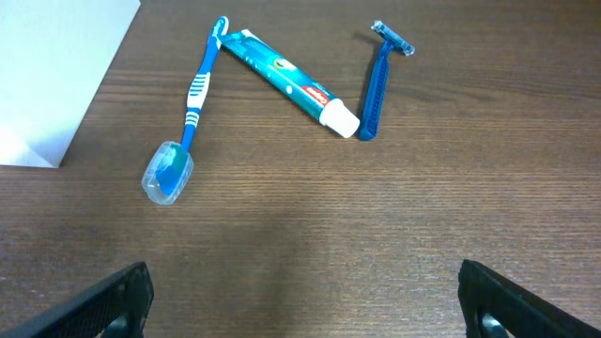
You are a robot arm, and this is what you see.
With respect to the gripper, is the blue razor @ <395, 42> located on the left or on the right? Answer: right
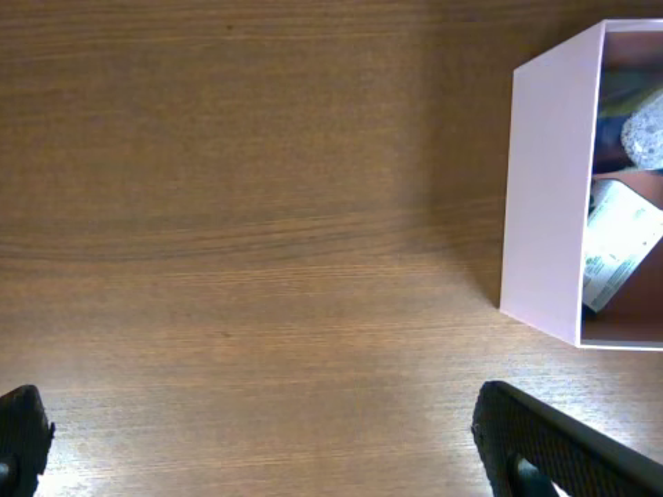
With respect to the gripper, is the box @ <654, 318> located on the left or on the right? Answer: right
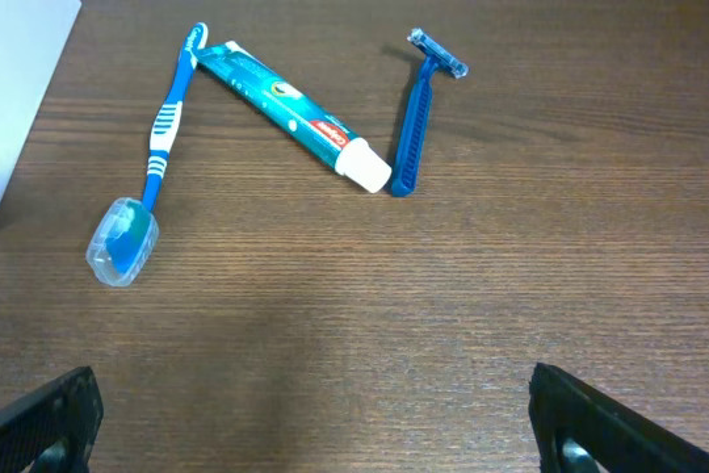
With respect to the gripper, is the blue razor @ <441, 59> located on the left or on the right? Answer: right
